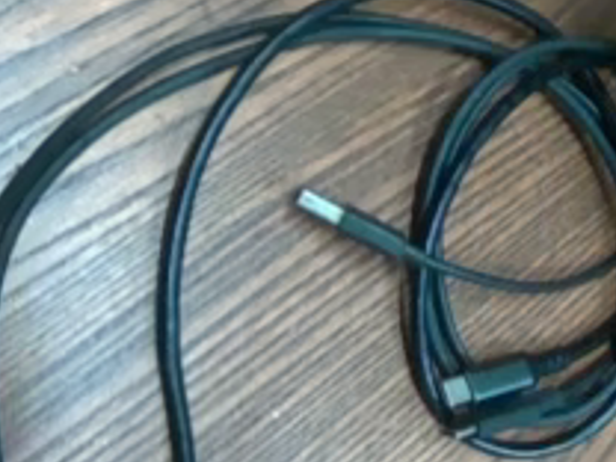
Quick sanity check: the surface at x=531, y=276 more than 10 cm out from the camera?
yes
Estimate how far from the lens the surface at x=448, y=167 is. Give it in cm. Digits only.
27.2
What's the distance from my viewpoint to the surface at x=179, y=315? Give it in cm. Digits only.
24.7
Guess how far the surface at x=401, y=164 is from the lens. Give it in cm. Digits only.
27.2
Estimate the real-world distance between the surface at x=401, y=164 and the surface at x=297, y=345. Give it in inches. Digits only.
2.3
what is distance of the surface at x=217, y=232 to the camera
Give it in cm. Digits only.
25.2
